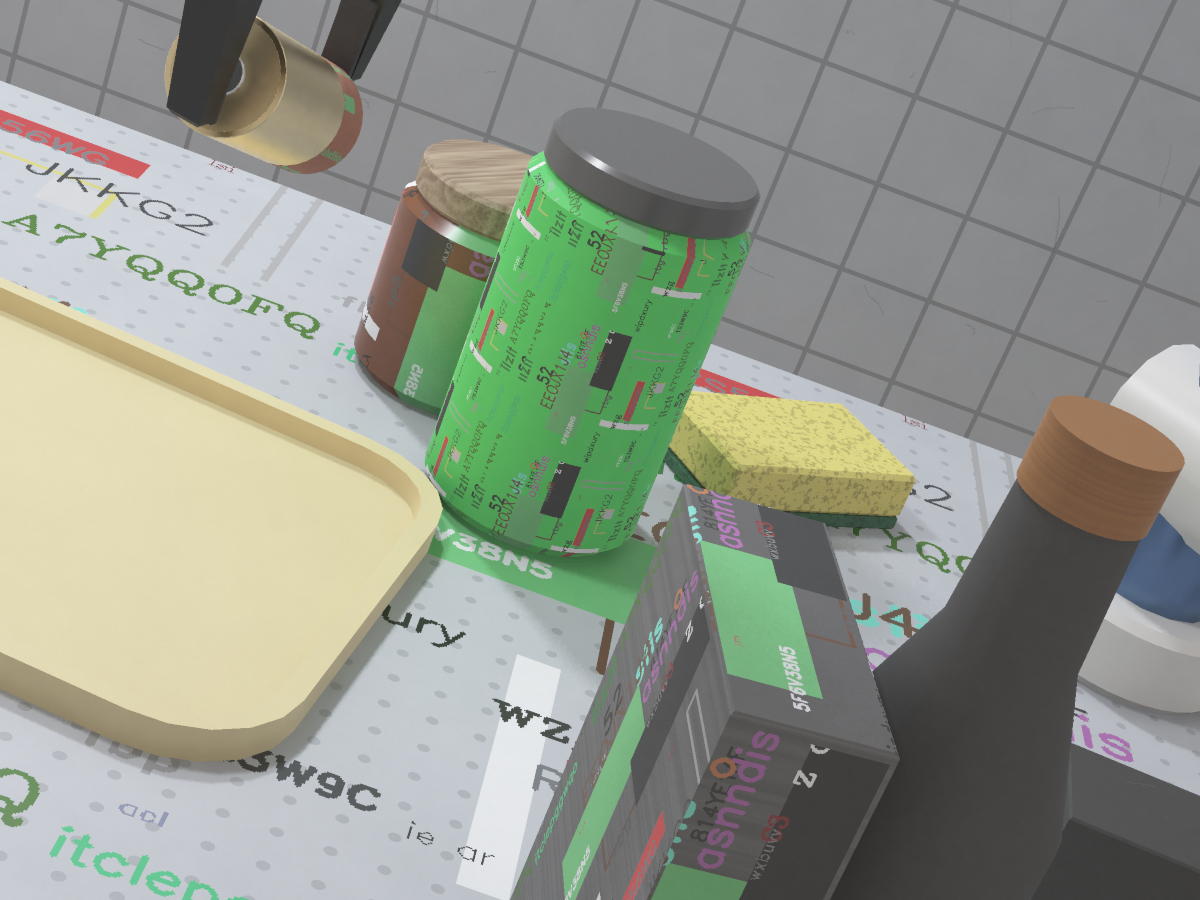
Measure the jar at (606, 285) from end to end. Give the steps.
Actual size ≈ 16.6 cm
Edge pixels: (504, 542), (670, 127)
Size in the image = √((670 - 504)² + (542 - 127)²) = 447 px
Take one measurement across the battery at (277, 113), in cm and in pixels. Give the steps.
Actual size ≈ 2.5 cm
Edge pixels: (252, 155), (315, 52)
Size in the image = √((315 - 252)² + (155 - 52)²) = 121 px
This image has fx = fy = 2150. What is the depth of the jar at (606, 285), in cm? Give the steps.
Distance from the camera = focal length · actual size / size in the image = 2150 · 16.6 / 447 = 79.8 cm
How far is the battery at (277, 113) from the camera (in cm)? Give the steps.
Distance from the camera = focal length · actual size / size in the image = 2150 · 2.5 / 121 = 44.4 cm
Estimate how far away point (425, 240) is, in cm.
85.2
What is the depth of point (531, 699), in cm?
71.9
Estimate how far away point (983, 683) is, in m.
0.456
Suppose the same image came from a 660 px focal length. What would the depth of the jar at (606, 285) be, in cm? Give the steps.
Distance from the camera = focal length · actual size / size in the image = 660 · 16.6 / 447 = 24.5 cm
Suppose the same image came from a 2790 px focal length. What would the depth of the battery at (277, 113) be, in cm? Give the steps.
Distance from the camera = focal length · actual size / size in the image = 2790 · 2.5 / 121 = 57.6 cm
